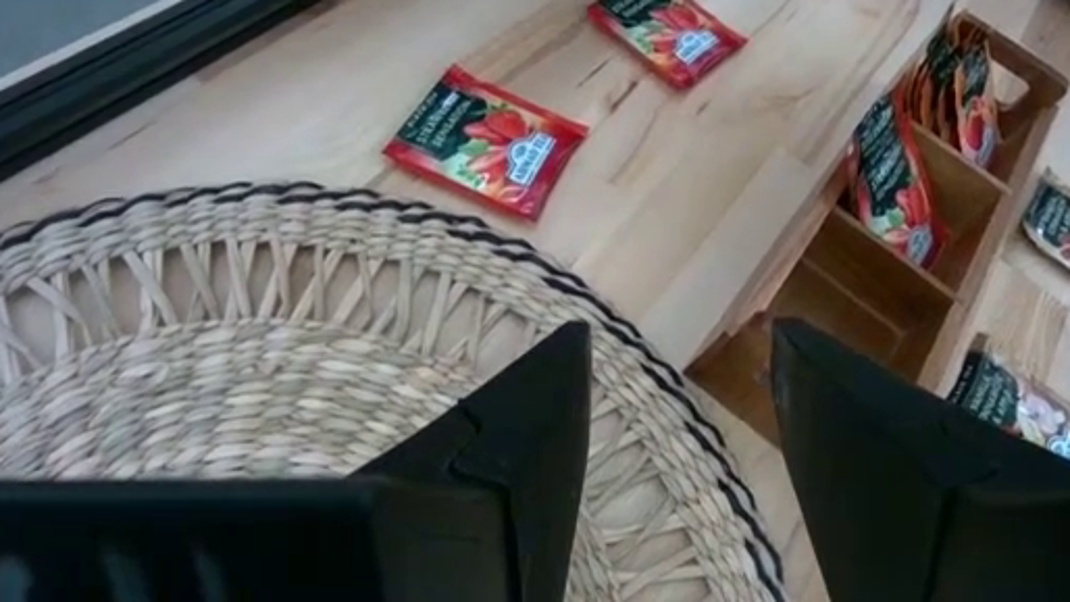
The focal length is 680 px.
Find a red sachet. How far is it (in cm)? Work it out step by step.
Location: (479, 138)
Endpoints: (416, 111), (556, 176)
Size in pixels = sqrt((556 - 416)^2 + (176 - 111)^2) = 154 px
Real size: about 7.2 cm
Distance = focal length * real size / size in pixels = 680 * 7.2 / 154 = 31.8 cm
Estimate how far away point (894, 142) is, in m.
0.307
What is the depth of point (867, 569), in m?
0.074
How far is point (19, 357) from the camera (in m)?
0.224
